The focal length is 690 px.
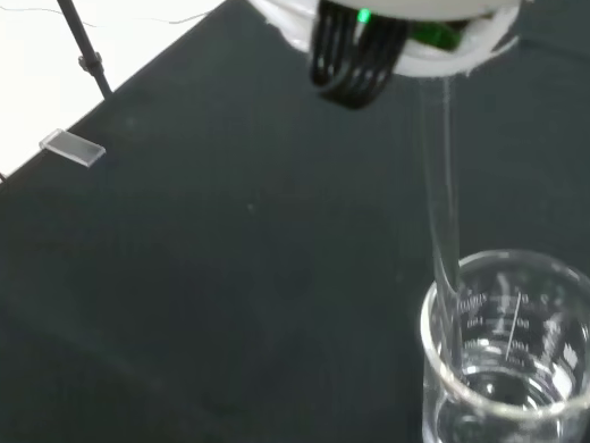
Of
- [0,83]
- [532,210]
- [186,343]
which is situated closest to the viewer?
[186,343]

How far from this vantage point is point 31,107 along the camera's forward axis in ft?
5.38

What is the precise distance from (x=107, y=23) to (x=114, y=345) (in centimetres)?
164.1

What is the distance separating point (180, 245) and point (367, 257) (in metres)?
0.11

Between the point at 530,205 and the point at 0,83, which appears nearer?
the point at 530,205

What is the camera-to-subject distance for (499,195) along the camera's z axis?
40.9 centimetres

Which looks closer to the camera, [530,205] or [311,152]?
[530,205]

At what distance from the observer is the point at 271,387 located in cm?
34.1

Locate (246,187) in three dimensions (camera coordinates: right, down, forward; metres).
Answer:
(-0.030, -0.021, 0.437)

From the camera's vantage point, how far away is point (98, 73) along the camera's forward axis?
1105mm

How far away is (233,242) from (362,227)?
0.251 feet

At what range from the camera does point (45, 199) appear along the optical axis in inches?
17.72

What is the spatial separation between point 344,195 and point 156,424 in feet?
0.57

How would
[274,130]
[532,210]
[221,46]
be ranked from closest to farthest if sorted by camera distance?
[532,210] < [274,130] < [221,46]

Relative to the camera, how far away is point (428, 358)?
0.24 metres

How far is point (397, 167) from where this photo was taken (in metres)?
0.43

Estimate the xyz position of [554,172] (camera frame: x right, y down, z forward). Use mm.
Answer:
(156, -30, 417)

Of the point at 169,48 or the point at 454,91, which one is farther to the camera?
the point at 169,48

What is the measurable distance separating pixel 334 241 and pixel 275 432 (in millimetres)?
120

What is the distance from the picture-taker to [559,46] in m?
0.50

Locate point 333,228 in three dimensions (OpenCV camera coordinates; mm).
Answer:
(22, 4, 407)

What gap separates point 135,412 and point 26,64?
1.60 m

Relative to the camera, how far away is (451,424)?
0.833 ft
